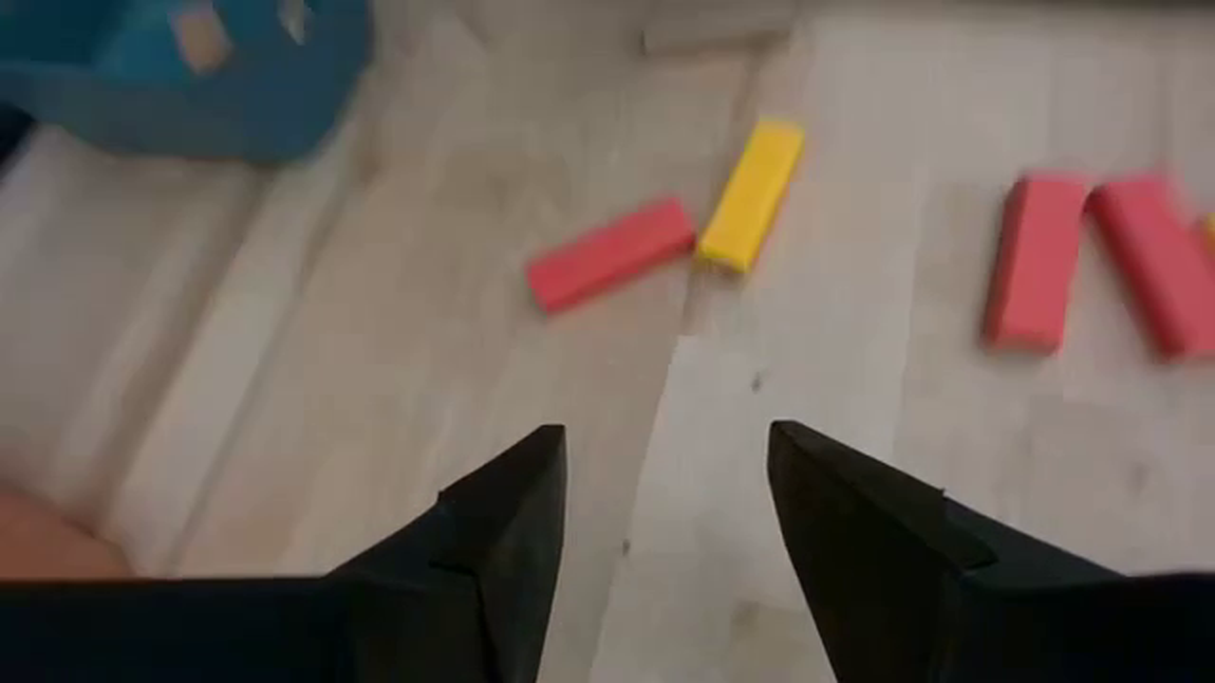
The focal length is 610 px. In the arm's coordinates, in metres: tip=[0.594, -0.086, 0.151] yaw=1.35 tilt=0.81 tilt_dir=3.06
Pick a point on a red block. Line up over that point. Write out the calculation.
Red block: at (648, 238)
Where the gripper would land: (690, 545)
Error right in the image ≈ -0.011 m
Error up in the image ≈ 0.128 m
Image right, in the arm's axes = (cos(yaw), sin(yaw)) = (cos(1.35), sin(1.35)) = (0.219, 0.976)
Image up, in the arm's axes = (-sin(yaw), cos(yaw)) = (-0.976, 0.219)
Move = error right × image right + error up × image up = -0.011 × (0.219, 0.976) + 0.128 × (-0.976, 0.219) = (-0.127, 0.017) m
Target = tip + move = (0.594, -0.086) + (-0.127, 0.017) = (0.467, -0.069) m
Length of the move = √((-0.127)² + 0.017²) = 0.128 m
Lined up before moving (within 0.02 m)? 0.128 ≥ 0.02, so no
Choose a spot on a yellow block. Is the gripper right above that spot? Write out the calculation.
Yellow block: at (731, 239)
Where the gripper would land: (690, 545)
Error right in the image ≈ 0.025 m
Error up in the image ≈ 0.123 m
Image right, in the arm's axes = (cos(yaw), sin(yaw)) = (cos(1.35), sin(1.35)) = (0.219, 0.976)
Image up, in the arm's axes = (-sin(yaw), cos(yaw)) = (-0.976, 0.219)
Move = error right × image right + error up × image up = 0.025 × (0.219, 0.976) + 0.123 × (-0.976, 0.219) = (-0.115, 0.051) m
Target = tip + move = (0.594, -0.086) + (-0.115, 0.051) = (0.479, -0.035) m
Length of the move = √((-0.115)² + 0.051²) = 0.126 m
Lined up (within 0.02 m)? 0.126 ≥ 0.02, so no
